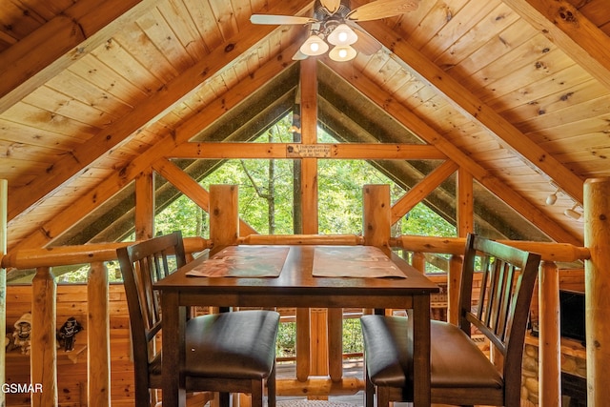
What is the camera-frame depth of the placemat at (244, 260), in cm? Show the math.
Edge pixels: (187, 272), (281, 271)
Physical span parallel to the image plane ≈ 34.0 cm
Apparent span = √((281 − 187)² + (272 − 271)²) = 94 px
Focal length ≈ 320 px
Distance from the camera = focal length × physical span ÷ apparent span = 320 × 34.0 ÷ 94 = 115.7 cm
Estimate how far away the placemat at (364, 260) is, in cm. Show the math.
Edge pixels: (311, 274), (405, 274)
Physical span parallel to the image plane ≈ 34.0 cm
Apparent span = 405 − 311 = 94 px
Distance from the camera = focal length × physical span ÷ apparent span = 320 × 34.0 ÷ 94 = 115.7 cm
